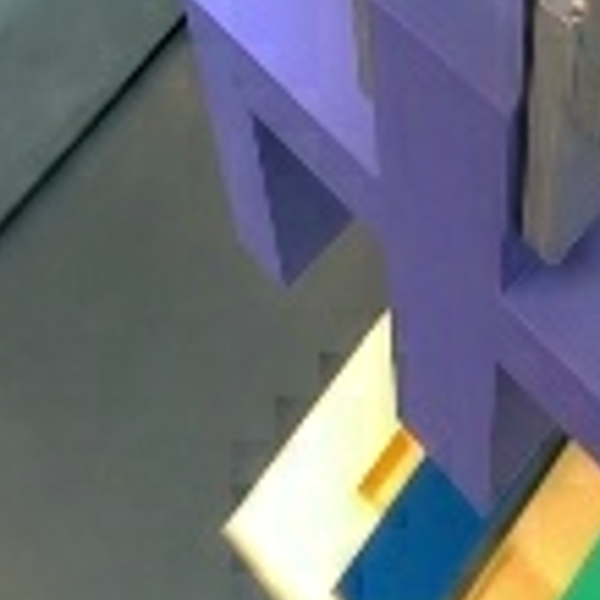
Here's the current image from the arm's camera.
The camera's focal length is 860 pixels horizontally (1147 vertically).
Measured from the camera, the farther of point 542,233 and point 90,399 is point 90,399.
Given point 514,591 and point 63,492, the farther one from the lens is point 63,492.
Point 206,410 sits 19.0 in from the camera.
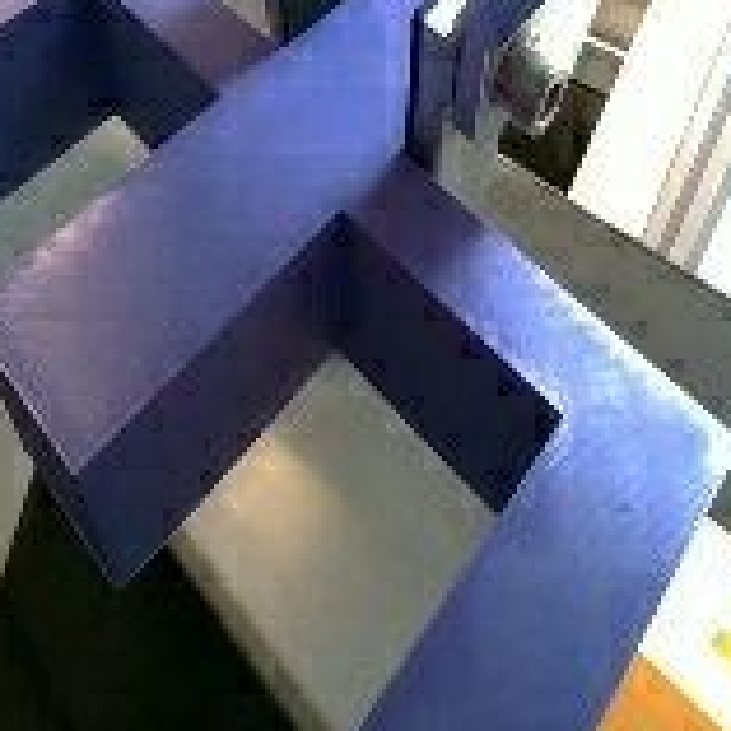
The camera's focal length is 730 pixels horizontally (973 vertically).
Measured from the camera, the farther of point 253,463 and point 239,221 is point 253,463.
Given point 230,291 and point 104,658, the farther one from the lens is point 104,658.
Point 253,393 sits 4.6 in from the camera.
